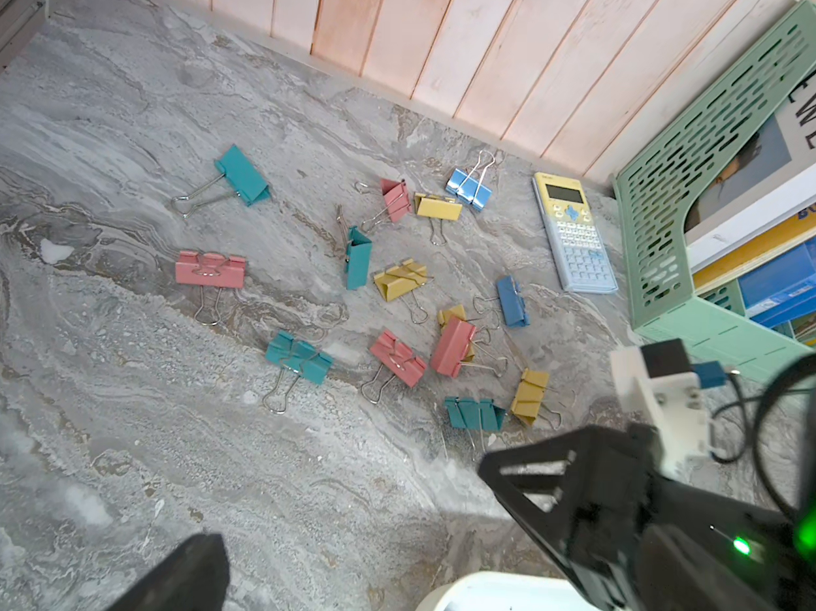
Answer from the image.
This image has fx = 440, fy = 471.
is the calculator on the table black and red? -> no, it's yellow and light blue
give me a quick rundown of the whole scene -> Binder clips in teal, pink, yellow and blue are scattered over a gray marbled surface, with a calculator and a green holder of books off to the right. A black gripper reaches in from the lower right, and part of a white container shows at the bottom edge. Pale pinkish wood paneling runs along the top.
How long is the calculator at (576, 235) in reality in cm? -> ~16.1 centimeters.
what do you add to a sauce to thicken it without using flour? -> a cornstarch slurry
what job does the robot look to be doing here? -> probably picking up scattered clips
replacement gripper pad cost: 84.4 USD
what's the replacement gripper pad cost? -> The replacement gripper pad costs 84.4 USD.
